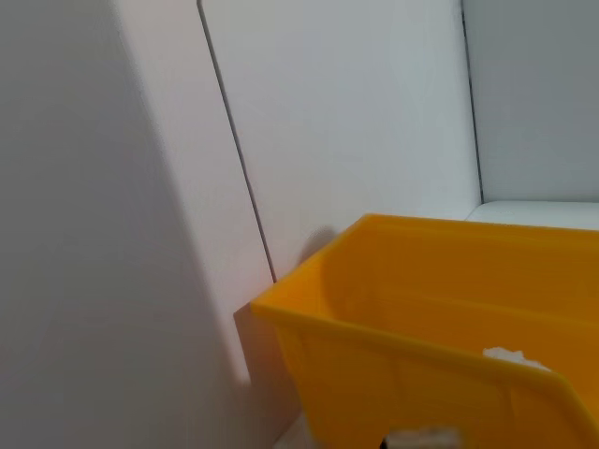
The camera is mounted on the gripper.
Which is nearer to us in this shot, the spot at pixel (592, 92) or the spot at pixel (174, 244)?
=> the spot at pixel (174, 244)
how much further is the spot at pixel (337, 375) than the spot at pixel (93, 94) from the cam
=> 4.9 cm
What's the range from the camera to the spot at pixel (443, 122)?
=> 63.3 cm
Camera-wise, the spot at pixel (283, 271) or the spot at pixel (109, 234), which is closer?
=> the spot at pixel (109, 234)
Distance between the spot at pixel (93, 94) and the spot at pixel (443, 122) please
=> 44.5 cm
